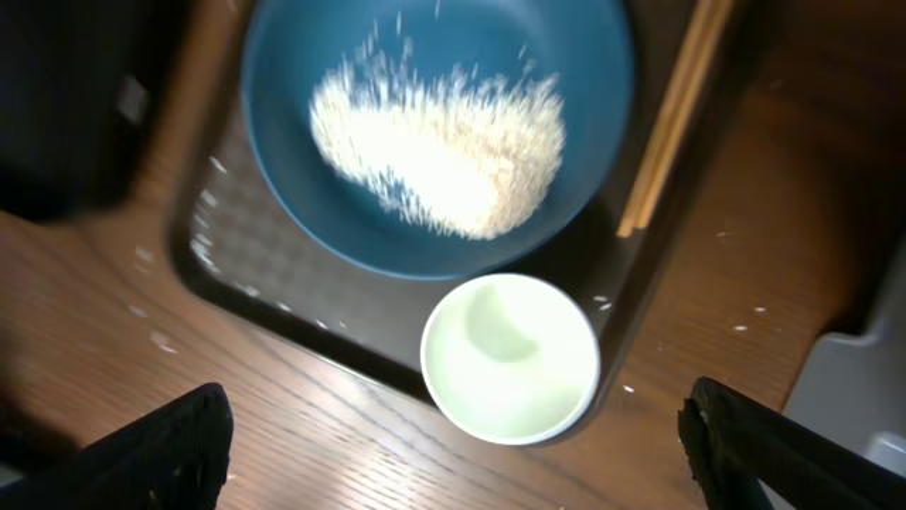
The remaining forward travel before the fingers are even with the white cup at (511, 353) is 153 millimetres.
The gripper's remaining advance to be level with the blue plate at (283, 85) is 215 millimetres.
From the fingertips, the distance to the brown tray at (238, 255) comes to 253 millimetres.
The blue plate at (283, 85) is positioned to the gripper's left.
The up/down offset of the blue plate at (283, 85) from the tool axis, in the gripper frame, is 49 millimetres up.
